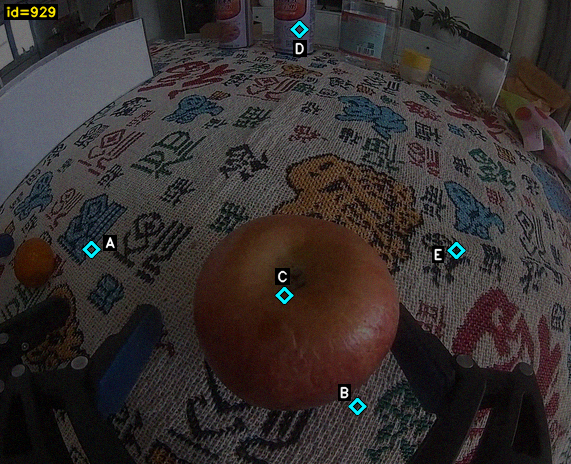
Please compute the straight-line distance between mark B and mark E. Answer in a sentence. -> The real-world distance between mark B and mark E is approximately 101 millimetres.
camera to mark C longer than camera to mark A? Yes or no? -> no
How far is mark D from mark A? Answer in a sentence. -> Going straight from mark D to mark A covers 380 millimetres.
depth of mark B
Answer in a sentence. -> The distance between the lens and mark B is 86 millimetres.
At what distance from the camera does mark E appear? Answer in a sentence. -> In camera coordinates, mark E has a depth of 126 millimetres.
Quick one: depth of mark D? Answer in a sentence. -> The distance from the camera to mark D is 295 millimetres.
